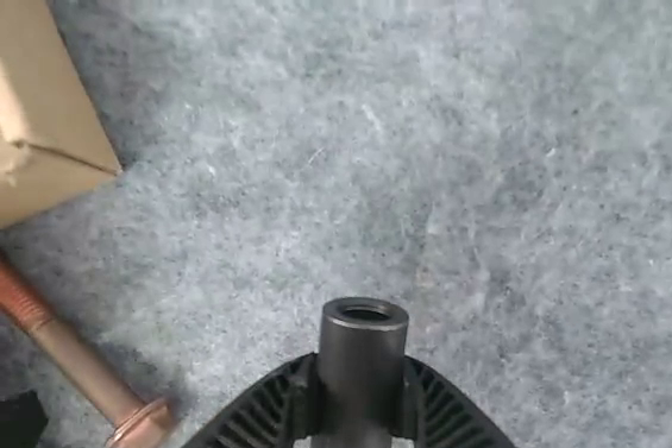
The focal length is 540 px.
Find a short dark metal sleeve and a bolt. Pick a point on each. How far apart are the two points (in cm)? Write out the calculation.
Short dark metal sleeve: at (363, 332), depth ≈ 11.5 cm
Bolt: at (144, 424), depth ≈ 14.8 cm
Offset in the image plane ≈ 6.7 cm
Depth offset = 14.8 − 11.5 = 3.3 cm
Distance = √(offset in the image plane² + depth offset²) = √(6.7² + 3.3²) = 7.5 cm
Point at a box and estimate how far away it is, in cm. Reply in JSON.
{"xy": [56, 153], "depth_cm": 12.4}
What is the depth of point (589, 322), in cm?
15.1
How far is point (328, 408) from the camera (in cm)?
12.1
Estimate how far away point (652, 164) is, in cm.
14.6
